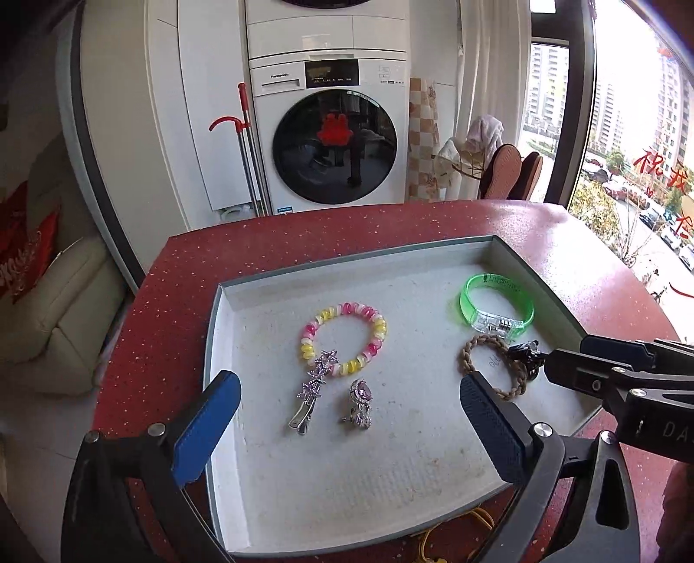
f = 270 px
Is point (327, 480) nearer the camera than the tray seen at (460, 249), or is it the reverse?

point (327, 480)

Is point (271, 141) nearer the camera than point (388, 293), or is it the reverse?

point (388, 293)

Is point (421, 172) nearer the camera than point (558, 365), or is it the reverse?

point (558, 365)

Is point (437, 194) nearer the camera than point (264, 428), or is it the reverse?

point (264, 428)

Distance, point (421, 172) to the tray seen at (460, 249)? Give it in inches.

40.9

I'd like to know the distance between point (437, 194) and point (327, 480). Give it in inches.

50.5

